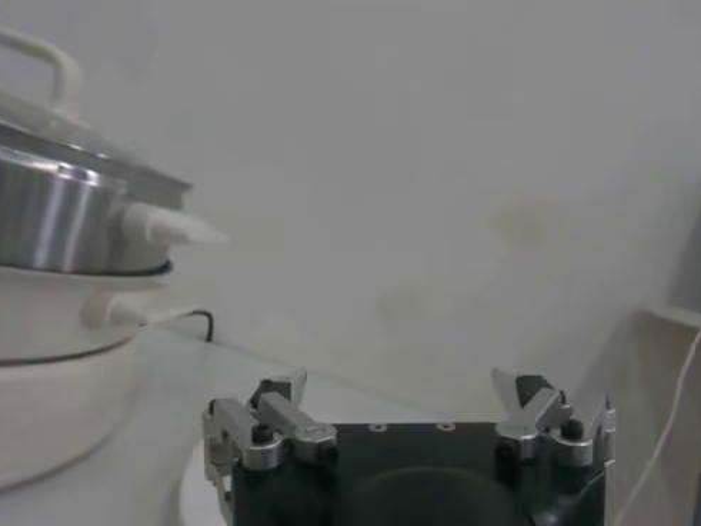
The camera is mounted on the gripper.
Prompt: Who's farther from the camera here, the spot at x=514, y=162 or the steamer at x=19, y=216?
[A] the steamer at x=19, y=216
[B] the spot at x=514, y=162
Response: [B]

Prompt: How far are the spot at x=223, y=73 and the steamer at x=19, y=216 from each other?
[A] 0.50 meters
[B] 0.35 meters
Response: [A]

Prompt: what is distance of the spot at x=97, y=166 to the camera
[A] 0.46 meters
[B] 0.29 meters
Response: [B]

Prompt: Tell me how far into the scene the spot at x=127, y=95 sits, measured from the camera.
[A] 0.71 meters
[B] 0.15 meters
[C] 0.33 meters
Response: [A]

Prompt: I'd like to know the distance between the spot at x=97, y=166 and the spot at x=127, y=95.
[A] 1.53 meters
[B] 0.87 meters
[C] 0.49 meters
Response: [C]

Prompt: Give me the range from the camera to the spot at x=658, y=59.
[A] 0.41 meters
[B] 0.68 meters
[C] 1.86 meters
[D] 1.12 meters
Response: [B]

Prompt: please estimate depth for the spot at x=223, y=73
[A] 0.70 meters
[B] 1.34 meters
[C] 0.37 meters
Response: [A]

Prompt: How far is it from the spot at x=658, y=59 over to the spot at x=526, y=283?
[A] 0.39 meters
[B] 0.23 meters
[C] 0.66 meters
Response: [A]

